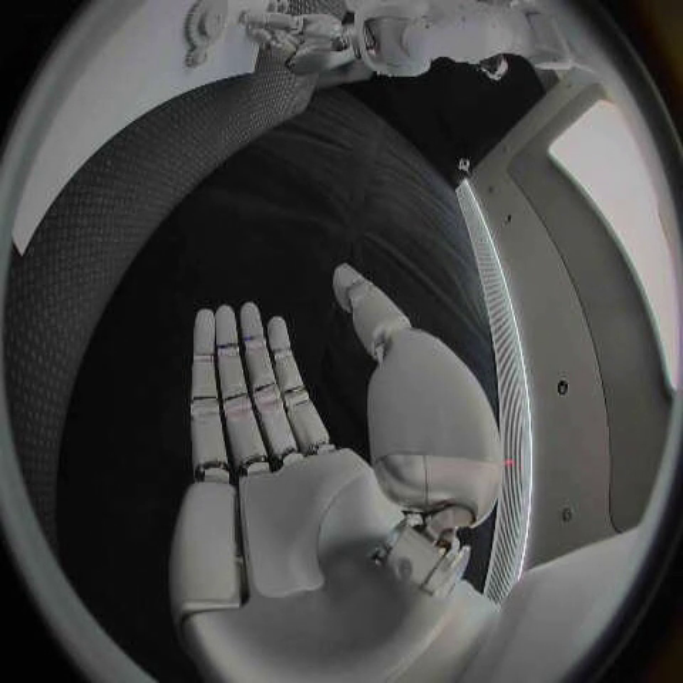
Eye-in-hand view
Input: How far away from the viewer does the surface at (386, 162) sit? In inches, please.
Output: 49.8in.
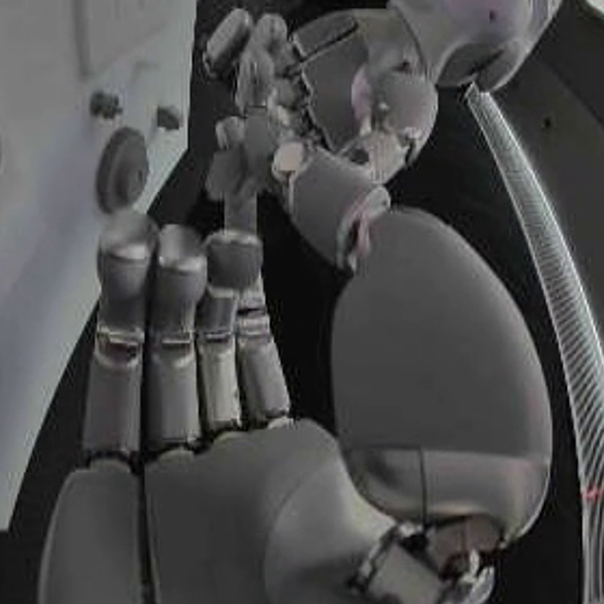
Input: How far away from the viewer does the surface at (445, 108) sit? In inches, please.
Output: 73.6in.
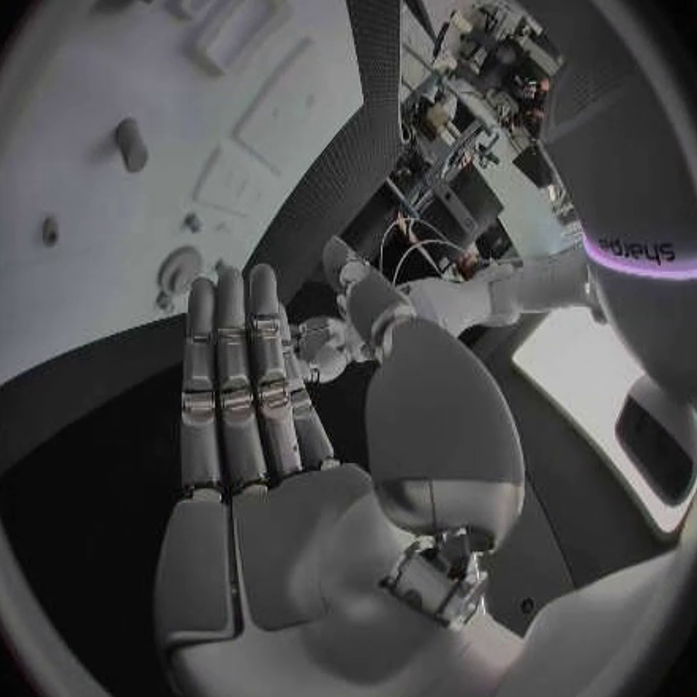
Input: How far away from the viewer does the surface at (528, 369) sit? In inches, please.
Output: 64.2in.
